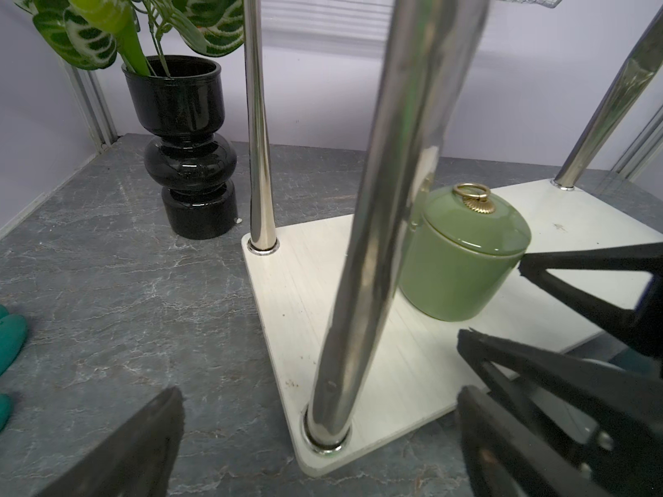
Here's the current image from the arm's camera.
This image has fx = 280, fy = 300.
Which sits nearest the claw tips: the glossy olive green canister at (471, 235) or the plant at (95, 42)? Of the glossy olive green canister at (471, 235) and the plant at (95, 42), the manipulator's fingertips sit nearer to the glossy olive green canister.
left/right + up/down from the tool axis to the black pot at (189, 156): The end effector points straight at the black pot at (189, 156) after shifting 5.3 inches left and 1.2 inches up.
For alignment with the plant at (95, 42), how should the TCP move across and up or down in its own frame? The in-plane displacement from the gripper axis to the plant at (95, 42) amounts to 5.9 inches left and 4.6 inches up.
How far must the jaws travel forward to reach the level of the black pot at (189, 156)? Projected onto the approach axis, the distance from the fingertips to the black pot at (189, 156) comes to 10.0 inches.
